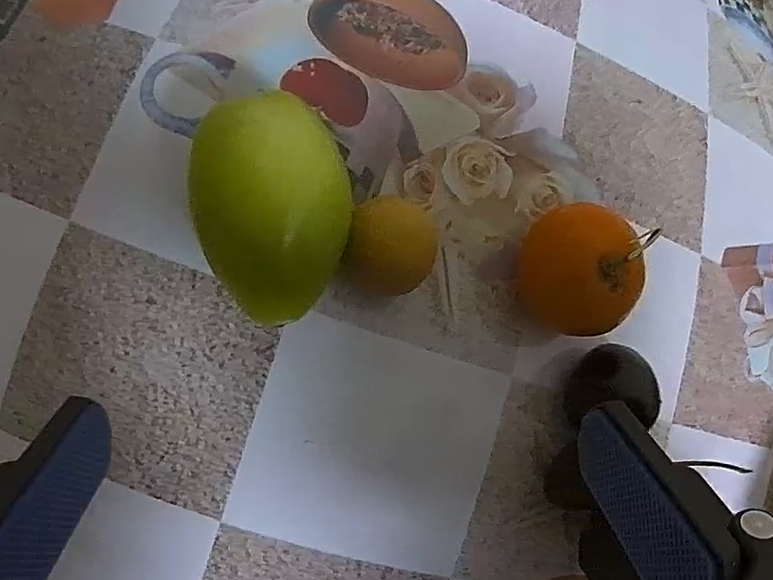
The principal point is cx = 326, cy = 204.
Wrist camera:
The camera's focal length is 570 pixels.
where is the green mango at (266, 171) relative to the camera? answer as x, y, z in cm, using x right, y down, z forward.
[-1.6, -1.4, 12.0]
